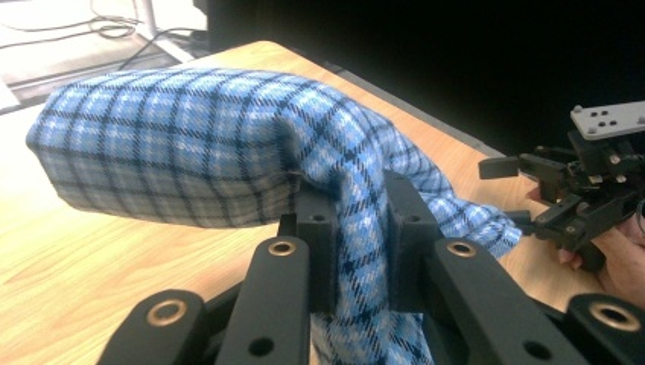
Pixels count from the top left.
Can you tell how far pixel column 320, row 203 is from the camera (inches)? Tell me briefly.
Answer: 3.3 inches, roughly.
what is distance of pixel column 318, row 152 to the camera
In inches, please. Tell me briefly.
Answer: Maybe 3.4 inches.
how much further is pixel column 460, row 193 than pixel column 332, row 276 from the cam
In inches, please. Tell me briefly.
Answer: Roughly 12.8 inches farther from the camera.
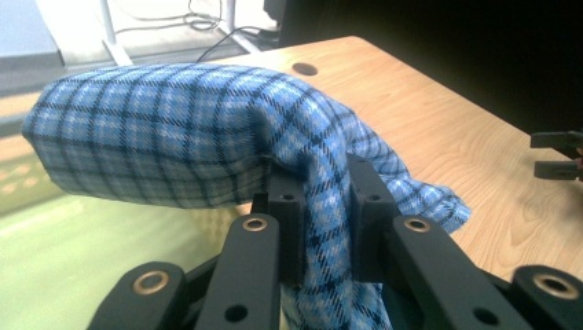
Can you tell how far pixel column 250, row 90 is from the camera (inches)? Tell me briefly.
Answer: 3.6 inches, roughly.
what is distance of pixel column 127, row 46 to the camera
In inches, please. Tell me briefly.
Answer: Maybe 70.6 inches.
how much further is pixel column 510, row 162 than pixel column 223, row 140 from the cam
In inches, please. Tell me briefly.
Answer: Roughly 14.8 inches farther from the camera.
